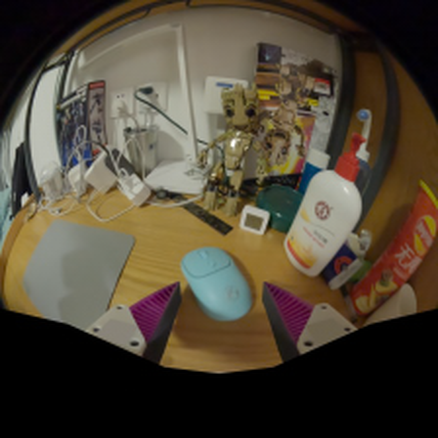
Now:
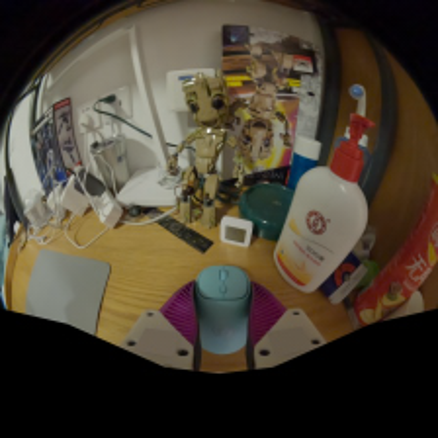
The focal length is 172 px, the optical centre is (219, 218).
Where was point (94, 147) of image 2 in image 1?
[128, 132]
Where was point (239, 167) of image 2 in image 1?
[261, 167]
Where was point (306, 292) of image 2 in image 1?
[310, 276]
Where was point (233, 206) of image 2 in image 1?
[251, 201]
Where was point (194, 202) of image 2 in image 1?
[217, 193]
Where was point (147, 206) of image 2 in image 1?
[174, 191]
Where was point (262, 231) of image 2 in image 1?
[275, 223]
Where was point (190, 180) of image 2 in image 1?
[219, 173]
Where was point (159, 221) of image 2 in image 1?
[184, 206]
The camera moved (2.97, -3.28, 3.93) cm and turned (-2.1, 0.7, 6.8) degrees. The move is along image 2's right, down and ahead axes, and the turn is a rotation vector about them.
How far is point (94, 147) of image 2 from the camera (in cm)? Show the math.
Same point in image 1: (128, 132)
Lens distortion: too large to triangulate
Depth by eye ≈ 27.3 cm
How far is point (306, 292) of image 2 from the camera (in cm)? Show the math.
Same point in image 1: (310, 276)
Lens distortion: too large to triangulate
Depth by eye ≈ 18.1 cm
